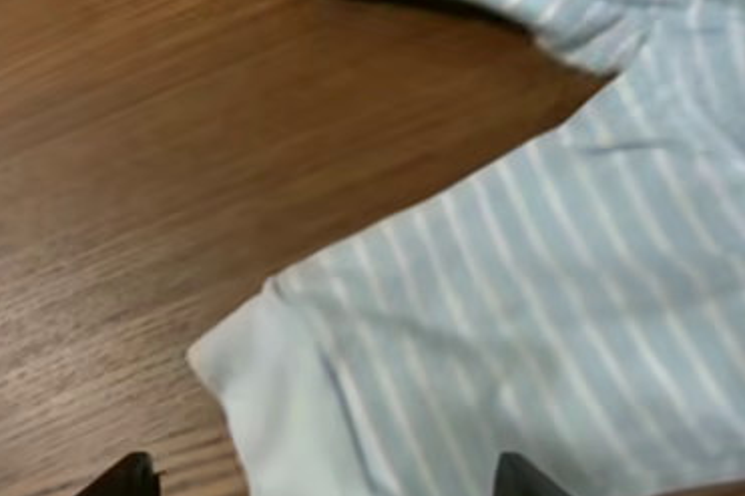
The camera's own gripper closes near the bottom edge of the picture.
- What is the fingertip distance to the pale blue-white striped garment at (x=675, y=294)? I need it in mm. No need to be exact. Return JSON.
- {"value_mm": 131}
